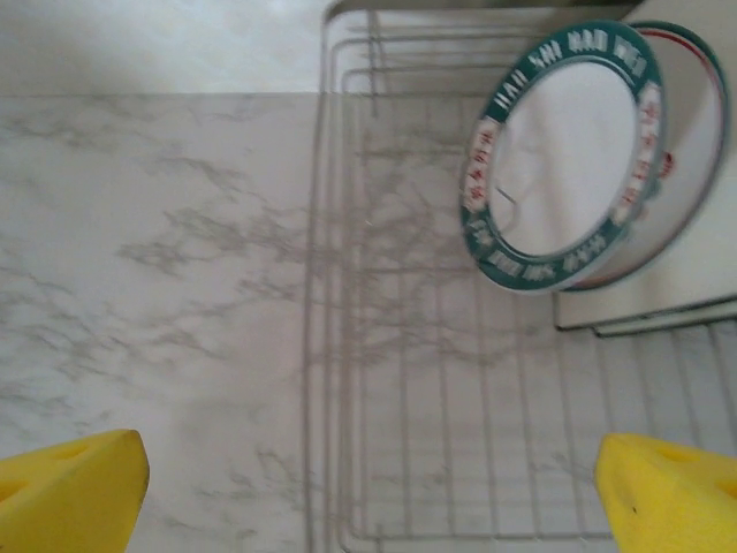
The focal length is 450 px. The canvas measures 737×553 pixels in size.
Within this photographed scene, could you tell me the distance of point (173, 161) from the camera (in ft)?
1.409

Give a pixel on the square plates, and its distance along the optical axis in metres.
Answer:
(668, 304), 0.275 metres

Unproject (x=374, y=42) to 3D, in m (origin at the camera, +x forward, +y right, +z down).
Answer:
(0.375, 0.005, -0.198)

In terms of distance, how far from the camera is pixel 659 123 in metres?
0.237

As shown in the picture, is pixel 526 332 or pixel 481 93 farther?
pixel 481 93

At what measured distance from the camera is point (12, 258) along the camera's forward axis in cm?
40.5

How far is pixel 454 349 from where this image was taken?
0.370 metres

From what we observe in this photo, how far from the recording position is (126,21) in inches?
14.42

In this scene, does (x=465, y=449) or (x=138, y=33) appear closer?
(x=465, y=449)

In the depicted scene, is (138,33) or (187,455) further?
(138,33)

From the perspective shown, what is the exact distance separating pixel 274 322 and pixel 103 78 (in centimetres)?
29.2

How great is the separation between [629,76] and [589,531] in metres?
0.310

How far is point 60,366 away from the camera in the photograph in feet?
1.231

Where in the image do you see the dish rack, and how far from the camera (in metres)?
[334, 346], 0.375 metres

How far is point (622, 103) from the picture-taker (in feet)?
0.867

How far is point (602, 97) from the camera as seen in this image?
0.278 meters

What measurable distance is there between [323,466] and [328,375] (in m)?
0.069

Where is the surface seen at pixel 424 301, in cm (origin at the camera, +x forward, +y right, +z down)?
(38.3, 4.7, 1.8)

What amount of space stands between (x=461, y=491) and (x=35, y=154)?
49.3cm

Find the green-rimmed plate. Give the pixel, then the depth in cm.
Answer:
(562, 161), 30.9 cm
